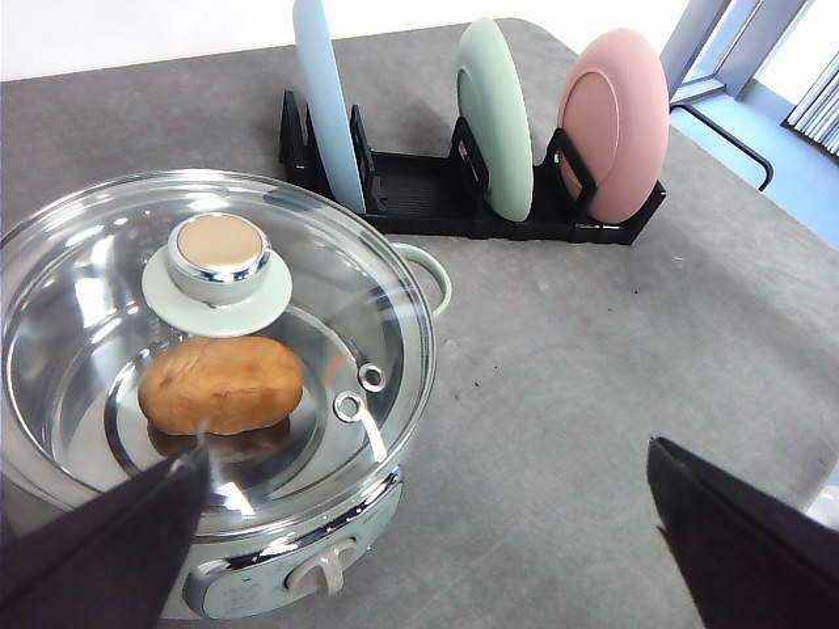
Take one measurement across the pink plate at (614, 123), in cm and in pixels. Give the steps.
Physical span ~ 19.6 cm
Opposite edges: (614, 30), (614, 223)
Apparent span = 223 - 30 = 193 px
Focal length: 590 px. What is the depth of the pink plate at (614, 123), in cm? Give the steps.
Distance = focal length * physical span / apparent span = 590 * 19.6 / 193 = 59.9 cm
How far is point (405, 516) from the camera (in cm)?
43.0
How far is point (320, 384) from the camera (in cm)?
44.4
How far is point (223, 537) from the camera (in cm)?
25.9
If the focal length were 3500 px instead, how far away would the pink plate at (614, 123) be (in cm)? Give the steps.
Distance = focal length * physical span / apparent span = 3500 * 19.6 / 193 = 355.4 cm
